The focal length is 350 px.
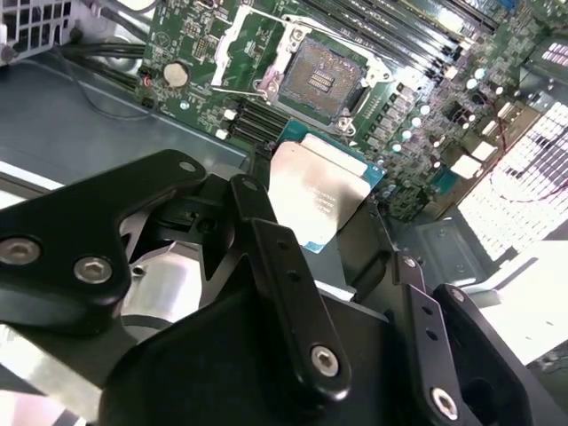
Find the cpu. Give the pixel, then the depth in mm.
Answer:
(314, 199), 153 mm

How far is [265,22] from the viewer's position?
27.6 centimetres

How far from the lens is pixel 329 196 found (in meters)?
0.153

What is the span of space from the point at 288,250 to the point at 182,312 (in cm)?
34.1

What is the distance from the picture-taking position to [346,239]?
0.151 metres

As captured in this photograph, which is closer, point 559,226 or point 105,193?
point 105,193

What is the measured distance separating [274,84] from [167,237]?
22.6 centimetres

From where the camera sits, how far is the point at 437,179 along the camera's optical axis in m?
0.351

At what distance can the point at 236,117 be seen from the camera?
0.312 meters

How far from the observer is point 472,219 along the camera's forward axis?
303 mm

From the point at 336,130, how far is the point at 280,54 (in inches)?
3.28

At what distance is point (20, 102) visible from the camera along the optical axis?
0.790 ft

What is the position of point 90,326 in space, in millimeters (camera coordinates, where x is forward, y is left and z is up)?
(61, 34, -20)

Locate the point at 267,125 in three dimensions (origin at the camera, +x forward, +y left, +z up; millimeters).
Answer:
(323, 14, 79)

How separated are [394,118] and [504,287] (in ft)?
0.541

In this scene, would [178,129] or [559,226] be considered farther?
[178,129]

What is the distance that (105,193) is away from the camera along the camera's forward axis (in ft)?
0.266

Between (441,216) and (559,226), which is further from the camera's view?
(441,216)
